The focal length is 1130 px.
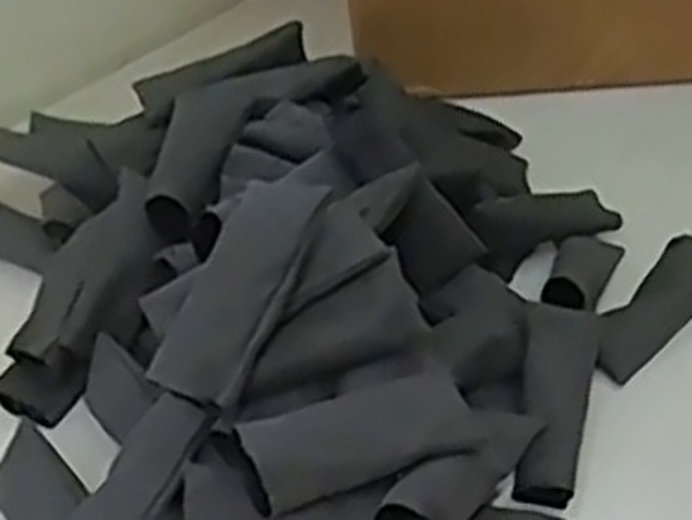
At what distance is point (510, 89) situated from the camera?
81.0 centimetres

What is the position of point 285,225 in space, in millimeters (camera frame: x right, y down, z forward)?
(-25, -14, 495)

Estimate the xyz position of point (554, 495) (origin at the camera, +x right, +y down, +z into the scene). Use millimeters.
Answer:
(98, 111, 521)

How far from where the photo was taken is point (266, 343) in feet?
1.60

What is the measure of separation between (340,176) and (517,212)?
0.441ft

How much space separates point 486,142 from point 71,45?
1.102 ft

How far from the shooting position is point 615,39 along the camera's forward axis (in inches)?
31.61

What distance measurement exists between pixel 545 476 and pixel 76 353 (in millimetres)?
244

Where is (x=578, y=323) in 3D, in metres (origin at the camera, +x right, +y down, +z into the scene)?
(0.121, 0.033, 0.579)

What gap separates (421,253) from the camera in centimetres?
60.1

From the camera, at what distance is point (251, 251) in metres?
0.49

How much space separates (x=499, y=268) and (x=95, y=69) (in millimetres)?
410

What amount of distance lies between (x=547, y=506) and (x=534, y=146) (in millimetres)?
324

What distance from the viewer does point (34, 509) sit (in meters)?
0.55

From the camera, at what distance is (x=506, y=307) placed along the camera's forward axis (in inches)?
23.22

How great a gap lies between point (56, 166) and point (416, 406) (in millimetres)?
325

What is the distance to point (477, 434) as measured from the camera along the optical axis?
0.49 meters

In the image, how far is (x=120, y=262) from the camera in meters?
0.61
